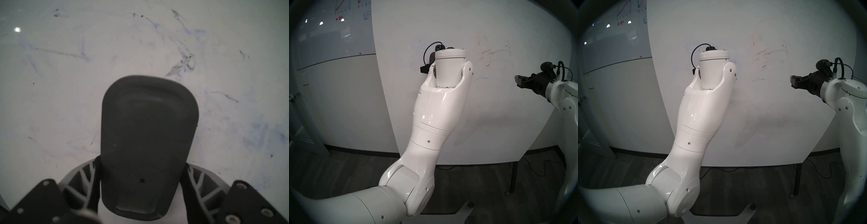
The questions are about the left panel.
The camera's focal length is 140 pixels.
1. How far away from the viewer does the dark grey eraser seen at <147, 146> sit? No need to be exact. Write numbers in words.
Nine centimetres
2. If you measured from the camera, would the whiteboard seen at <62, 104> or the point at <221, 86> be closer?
The point at <221, 86>
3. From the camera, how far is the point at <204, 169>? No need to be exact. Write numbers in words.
Nine centimetres
